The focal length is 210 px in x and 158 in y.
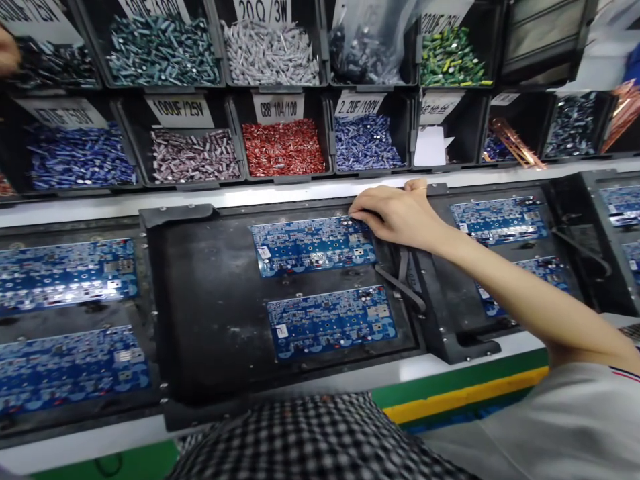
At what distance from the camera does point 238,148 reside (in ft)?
0.819

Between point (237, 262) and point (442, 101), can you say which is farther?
point (442, 101)

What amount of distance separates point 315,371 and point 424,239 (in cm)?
24.7

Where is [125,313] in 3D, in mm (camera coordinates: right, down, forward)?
(-232, 117, 235)

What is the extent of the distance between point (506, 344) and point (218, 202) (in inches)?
18.76

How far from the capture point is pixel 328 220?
297 mm

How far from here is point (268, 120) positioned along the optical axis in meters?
0.293

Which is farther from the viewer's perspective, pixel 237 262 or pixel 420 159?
pixel 420 159

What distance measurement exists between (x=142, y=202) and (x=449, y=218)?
43.3cm

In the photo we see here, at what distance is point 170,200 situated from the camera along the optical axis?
10.19 inches

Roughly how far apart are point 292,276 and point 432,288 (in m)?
0.174

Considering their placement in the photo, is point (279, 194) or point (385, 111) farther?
point (385, 111)

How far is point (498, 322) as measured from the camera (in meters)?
0.323

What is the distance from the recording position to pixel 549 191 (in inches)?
15.10

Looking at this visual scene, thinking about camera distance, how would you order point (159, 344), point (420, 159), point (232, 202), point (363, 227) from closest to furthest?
point (159, 344) → point (232, 202) → point (363, 227) → point (420, 159)

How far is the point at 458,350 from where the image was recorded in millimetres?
261

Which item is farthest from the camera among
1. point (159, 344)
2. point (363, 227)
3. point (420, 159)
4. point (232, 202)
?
point (420, 159)

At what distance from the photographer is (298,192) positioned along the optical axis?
0.293 meters

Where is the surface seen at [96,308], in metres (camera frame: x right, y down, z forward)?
(-0.266, 0.108, 0.233)

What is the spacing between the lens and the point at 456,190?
336mm

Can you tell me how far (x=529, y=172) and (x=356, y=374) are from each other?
49.2 cm

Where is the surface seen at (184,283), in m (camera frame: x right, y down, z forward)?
(-0.169, 0.073, 0.252)

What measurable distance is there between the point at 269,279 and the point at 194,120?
295mm
